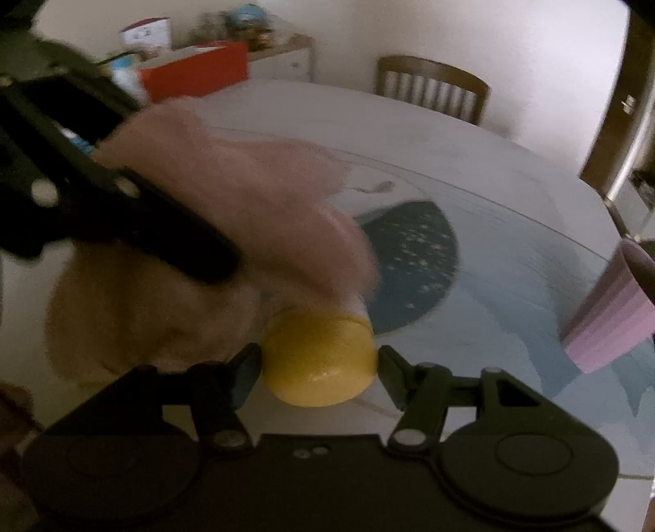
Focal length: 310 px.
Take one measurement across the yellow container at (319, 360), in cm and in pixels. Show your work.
Real size ≈ 5.2 cm
Edges: (262, 362), (376, 347)
Size in pixels = sqrt((376 - 262)^2 + (362 - 347)^2) = 115 px
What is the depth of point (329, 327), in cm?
13.0
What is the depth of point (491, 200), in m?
0.340
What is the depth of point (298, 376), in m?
0.123
